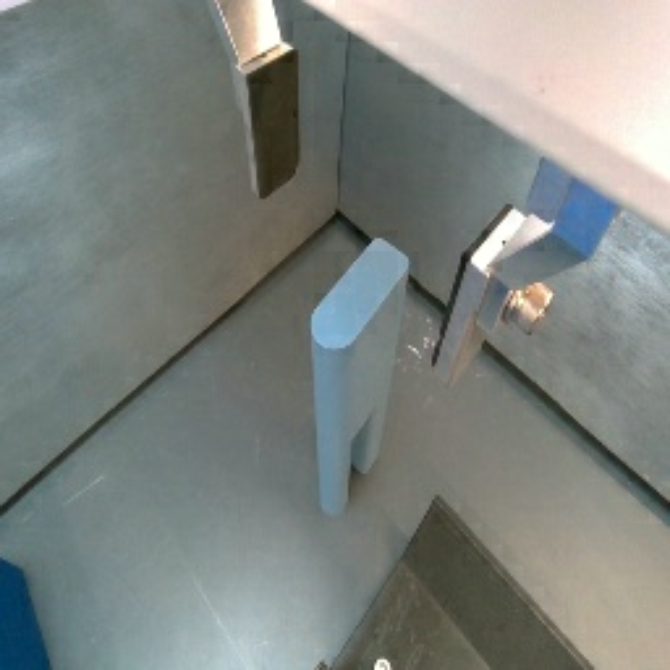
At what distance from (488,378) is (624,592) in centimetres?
13.5

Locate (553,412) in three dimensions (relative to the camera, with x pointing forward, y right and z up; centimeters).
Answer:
(31.7, 17.6, -4.3)

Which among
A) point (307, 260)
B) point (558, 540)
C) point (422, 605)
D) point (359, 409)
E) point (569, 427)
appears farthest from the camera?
point (307, 260)

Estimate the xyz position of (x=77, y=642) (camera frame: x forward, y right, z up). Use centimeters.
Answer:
(24.9, -15.3, -14.0)

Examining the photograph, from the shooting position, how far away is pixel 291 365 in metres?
0.34

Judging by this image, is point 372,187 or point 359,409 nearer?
point 359,409

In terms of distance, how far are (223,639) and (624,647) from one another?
242 mm

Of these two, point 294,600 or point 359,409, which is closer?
point 359,409

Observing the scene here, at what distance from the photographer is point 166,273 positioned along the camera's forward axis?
327 millimetres

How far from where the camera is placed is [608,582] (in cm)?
26.2

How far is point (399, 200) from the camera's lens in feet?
1.24

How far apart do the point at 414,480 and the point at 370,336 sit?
147 mm

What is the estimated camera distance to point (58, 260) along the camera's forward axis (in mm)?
289

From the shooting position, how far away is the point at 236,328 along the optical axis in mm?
355

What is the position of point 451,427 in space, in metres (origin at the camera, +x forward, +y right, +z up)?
(0.312, 0.095, -0.052)

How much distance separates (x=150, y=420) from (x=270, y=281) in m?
0.14

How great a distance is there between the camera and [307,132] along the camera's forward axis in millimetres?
386

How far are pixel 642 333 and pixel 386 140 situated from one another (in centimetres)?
23.7

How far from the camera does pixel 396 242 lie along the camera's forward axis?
1.245 feet

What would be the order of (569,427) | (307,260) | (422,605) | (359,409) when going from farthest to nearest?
(307,260) > (569,427) > (422,605) > (359,409)

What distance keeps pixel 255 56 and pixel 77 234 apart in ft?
0.76

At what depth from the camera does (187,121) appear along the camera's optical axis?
1.083ft
